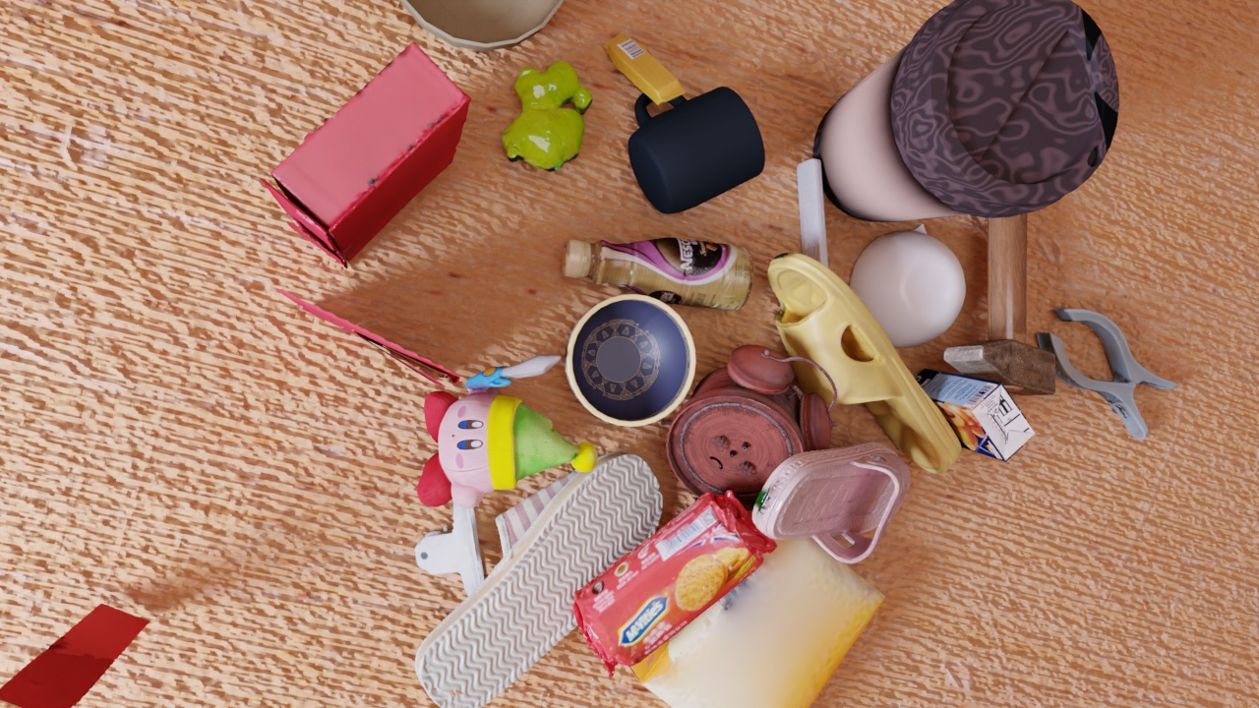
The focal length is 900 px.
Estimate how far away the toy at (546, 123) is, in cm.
78.7
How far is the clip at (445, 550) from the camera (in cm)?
77.4
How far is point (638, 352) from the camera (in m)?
0.762
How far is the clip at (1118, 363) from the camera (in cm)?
92.9
